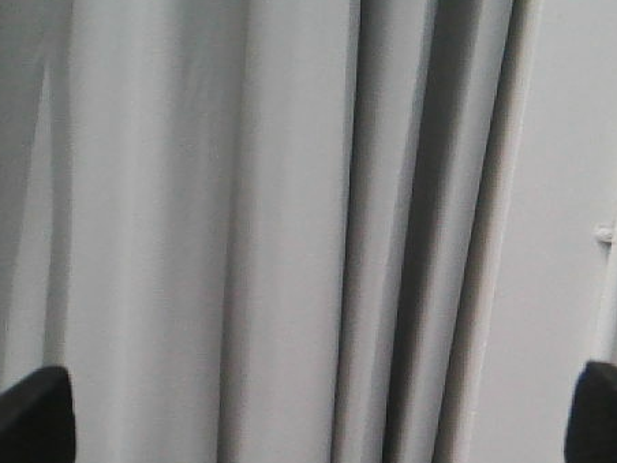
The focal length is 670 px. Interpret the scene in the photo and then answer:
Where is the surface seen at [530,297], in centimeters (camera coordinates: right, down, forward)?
(22.2, 6.5, 66.2)

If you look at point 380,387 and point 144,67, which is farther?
point 380,387

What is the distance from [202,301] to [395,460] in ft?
0.871

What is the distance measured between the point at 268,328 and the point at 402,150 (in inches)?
8.55

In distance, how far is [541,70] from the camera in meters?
0.625

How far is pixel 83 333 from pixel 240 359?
0.511 feet

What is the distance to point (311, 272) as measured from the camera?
2.118 feet

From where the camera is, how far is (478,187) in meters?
0.661

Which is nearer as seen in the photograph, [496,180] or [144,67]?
[144,67]

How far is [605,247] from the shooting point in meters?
0.652

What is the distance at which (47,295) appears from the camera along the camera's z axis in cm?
66.3

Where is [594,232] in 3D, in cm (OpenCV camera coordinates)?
(28.1, 0.1, 64.9)

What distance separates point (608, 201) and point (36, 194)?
1.812 ft

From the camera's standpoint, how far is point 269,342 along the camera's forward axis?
66.5cm

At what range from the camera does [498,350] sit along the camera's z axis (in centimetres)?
67.1

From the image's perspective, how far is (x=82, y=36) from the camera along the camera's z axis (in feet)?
2.113

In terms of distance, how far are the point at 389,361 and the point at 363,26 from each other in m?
0.330

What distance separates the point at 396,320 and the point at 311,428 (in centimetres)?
13.7

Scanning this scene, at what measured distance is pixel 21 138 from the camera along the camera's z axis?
0.636 meters

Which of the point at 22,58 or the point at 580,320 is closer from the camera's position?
the point at 22,58

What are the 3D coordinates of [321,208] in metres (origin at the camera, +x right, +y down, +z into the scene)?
(0.012, -0.022, 0.634)
